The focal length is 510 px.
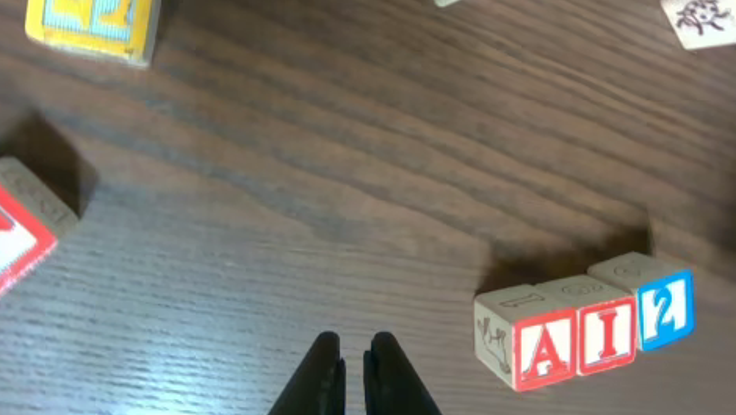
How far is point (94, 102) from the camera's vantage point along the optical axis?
0.538ft

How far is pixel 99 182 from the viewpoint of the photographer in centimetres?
16.9

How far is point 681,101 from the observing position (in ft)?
0.81

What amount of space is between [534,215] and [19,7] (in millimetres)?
210

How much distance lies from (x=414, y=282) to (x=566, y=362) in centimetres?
6.8

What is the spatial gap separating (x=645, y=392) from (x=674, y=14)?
187mm

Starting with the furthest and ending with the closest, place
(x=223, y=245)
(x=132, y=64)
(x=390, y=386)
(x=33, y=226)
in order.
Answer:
(x=223, y=245) > (x=132, y=64) > (x=33, y=226) > (x=390, y=386)

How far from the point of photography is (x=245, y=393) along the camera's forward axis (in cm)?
19.9

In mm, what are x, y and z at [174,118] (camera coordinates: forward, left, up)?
(173, 67, 31)

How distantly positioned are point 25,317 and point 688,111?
0.967 feet

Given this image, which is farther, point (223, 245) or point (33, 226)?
point (223, 245)

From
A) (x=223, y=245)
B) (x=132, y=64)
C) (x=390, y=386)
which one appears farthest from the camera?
(x=223, y=245)

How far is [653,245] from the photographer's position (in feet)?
0.84

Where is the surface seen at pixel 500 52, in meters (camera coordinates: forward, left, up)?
(0.210, -0.055, 0.064)

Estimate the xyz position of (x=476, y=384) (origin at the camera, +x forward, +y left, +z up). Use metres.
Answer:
(0.235, -0.049, -0.079)

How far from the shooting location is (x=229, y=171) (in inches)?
7.18

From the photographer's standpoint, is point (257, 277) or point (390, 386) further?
point (257, 277)

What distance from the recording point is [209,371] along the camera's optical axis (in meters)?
0.19

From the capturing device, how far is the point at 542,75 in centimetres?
21.8

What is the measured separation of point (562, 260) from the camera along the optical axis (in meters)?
0.24

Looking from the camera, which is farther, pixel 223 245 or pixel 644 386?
pixel 644 386

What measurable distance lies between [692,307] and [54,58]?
0.886 feet

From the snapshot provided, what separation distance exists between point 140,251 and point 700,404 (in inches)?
11.68
